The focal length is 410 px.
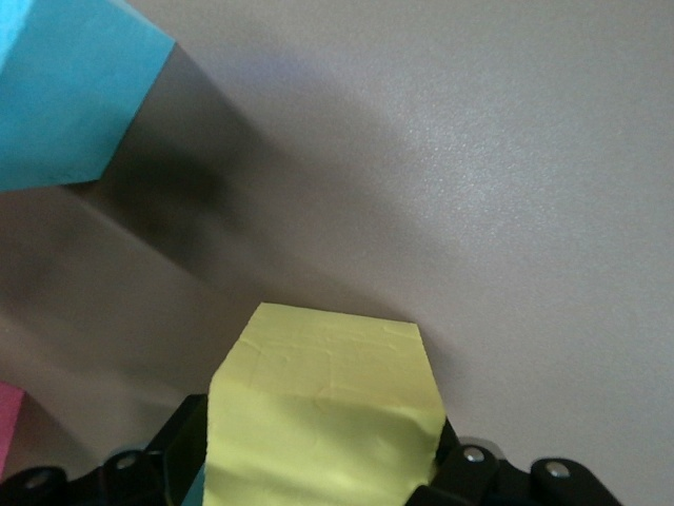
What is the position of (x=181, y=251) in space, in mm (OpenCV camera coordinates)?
(-61, -1, 157)

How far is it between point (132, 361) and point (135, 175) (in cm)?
7.7

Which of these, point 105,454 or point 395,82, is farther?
point 105,454

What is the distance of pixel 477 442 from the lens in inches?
6.77

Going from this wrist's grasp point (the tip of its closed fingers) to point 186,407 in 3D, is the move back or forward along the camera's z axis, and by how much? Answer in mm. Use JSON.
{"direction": "back", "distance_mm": 24}

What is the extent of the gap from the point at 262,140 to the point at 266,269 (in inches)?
1.88

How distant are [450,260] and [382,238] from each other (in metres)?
0.03

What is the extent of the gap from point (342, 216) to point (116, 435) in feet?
0.46

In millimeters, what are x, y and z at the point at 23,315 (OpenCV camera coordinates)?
(-130, 25, 166)

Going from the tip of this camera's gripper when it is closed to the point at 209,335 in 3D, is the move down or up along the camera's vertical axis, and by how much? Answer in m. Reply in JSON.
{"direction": "up", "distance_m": 0.027}

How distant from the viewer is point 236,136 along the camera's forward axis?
0.14 meters

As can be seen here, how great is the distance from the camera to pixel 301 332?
0.446 ft

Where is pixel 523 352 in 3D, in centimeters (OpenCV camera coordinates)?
(7.3, 3.9, 16.1)

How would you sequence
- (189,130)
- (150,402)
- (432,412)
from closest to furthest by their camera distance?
1. (432,412)
2. (189,130)
3. (150,402)

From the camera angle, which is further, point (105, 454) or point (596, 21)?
point (105, 454)

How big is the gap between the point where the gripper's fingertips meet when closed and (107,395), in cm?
9.0

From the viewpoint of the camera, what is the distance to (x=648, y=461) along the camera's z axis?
0.17 meters

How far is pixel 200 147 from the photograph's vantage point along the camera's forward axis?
14.7 cm

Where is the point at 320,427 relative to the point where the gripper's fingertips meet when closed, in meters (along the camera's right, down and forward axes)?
(0.006, -0.017, -0.062)

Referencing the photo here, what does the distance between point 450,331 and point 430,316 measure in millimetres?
10

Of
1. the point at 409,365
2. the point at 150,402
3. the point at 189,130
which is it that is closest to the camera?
the point at 409,365

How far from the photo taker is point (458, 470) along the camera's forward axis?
0.333 ft

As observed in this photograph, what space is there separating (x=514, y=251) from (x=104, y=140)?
151mm

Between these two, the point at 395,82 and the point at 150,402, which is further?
the point at 150,402

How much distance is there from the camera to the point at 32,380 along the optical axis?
0.570 ft

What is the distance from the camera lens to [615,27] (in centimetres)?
13.1

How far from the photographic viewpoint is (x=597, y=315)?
15.6cm
